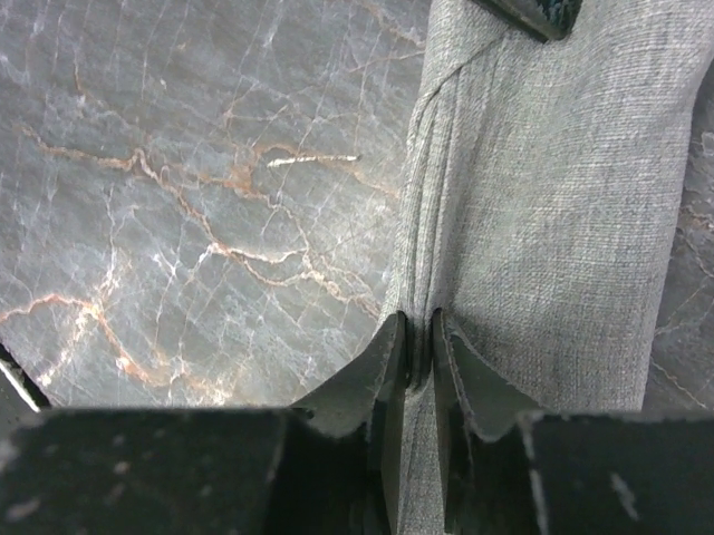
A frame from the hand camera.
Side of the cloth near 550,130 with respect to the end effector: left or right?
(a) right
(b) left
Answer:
a
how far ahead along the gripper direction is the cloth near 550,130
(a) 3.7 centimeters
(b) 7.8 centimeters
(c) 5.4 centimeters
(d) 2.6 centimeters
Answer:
a
